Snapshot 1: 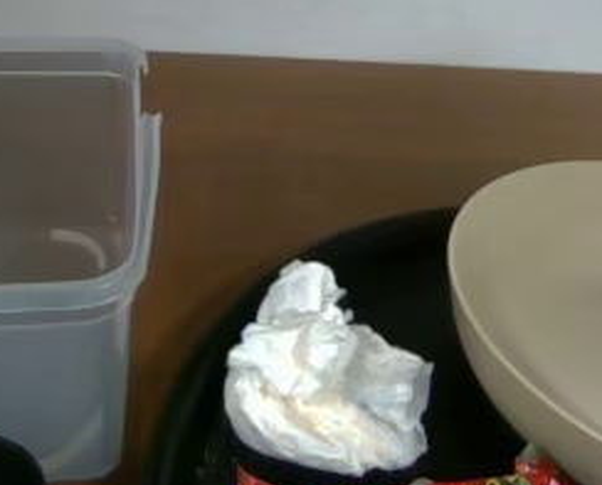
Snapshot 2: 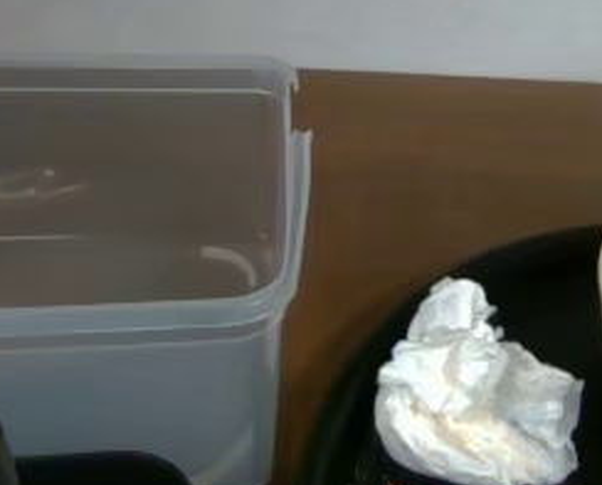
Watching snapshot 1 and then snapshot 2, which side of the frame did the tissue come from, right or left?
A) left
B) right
A
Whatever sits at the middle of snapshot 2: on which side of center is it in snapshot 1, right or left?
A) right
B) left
B
